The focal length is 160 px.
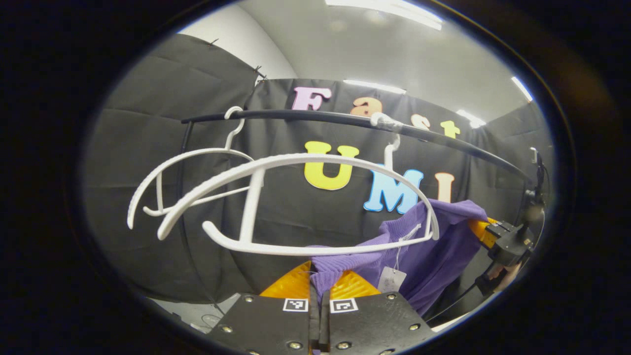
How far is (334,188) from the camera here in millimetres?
899

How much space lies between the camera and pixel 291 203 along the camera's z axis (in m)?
0.914

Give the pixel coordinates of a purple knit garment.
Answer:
(434, 251)

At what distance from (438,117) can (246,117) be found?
1431 mm

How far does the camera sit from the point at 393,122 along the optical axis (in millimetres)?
188

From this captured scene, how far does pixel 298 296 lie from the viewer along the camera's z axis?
79 mm

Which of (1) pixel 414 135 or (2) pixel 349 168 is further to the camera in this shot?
(2) pixel 349 168

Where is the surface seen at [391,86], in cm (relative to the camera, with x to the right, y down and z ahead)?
(139.0, -193.3, 213.0)

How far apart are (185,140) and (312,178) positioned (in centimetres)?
71.4

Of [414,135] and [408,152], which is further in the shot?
[408,152]

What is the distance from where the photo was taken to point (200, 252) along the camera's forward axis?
748 mm

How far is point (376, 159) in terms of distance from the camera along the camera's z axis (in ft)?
2.993

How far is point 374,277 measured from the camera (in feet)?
0.537

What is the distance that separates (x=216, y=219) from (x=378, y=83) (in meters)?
3.217

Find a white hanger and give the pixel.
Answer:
(295, 207)

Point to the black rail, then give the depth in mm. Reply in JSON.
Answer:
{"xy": [315, 116], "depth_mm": 222}

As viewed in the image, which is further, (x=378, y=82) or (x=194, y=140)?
(x=378, y=82)

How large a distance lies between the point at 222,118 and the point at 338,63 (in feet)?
8.780

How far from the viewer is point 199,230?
0.777 meters

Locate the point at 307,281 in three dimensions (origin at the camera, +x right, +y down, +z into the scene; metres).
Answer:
(-0.006, 0.091, 0.100)
